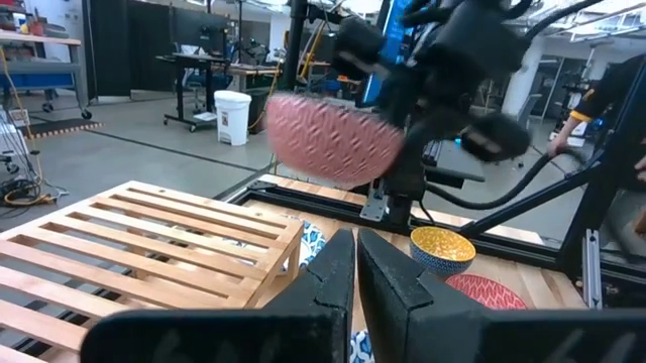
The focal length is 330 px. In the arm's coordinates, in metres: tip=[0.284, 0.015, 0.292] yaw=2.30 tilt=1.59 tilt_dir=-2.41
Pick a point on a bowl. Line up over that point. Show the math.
Bowl: at (333, 136)
Where the gripper would land: below the image
Error right in the image ≈ -0.006 m
Error up in the image ≈ 0.138 m
Image right, in the arm's axes = (cos(yaw), sin(yaw)) = (cos(2.30), sin(2.30)) = (-0.666, 0.746)
Image up, in the arm's axes = (-sin(yaw), cos(yaw)) = (-0.746, -0.666)
Move = error right × image right + error up × image up = -0.006 × (-0.666, 0.746) + 0.138 × (-0.746, -0.666) = (-0.099, -0.096) m
Goal = tip + move = (0.284, 0.015) + (-0.099, -0.096) = (0.185, -0.081) m
Length of the move = √((-0.099)² + (-0.096)²) = 0.138 m
Lined up before the move (within 0.02 m)? 0.138 ≥ 0.02, so no
